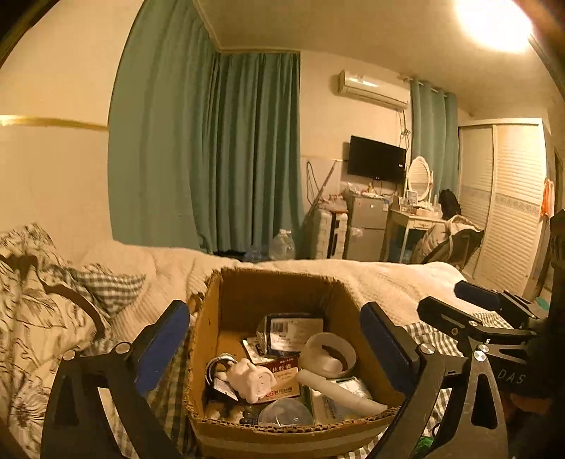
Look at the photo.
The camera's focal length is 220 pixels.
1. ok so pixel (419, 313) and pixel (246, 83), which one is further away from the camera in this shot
Pixel (246, 83).
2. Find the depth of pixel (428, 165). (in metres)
It's roughly 2.1 m from the lens.
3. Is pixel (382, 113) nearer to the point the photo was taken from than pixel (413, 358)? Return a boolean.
false
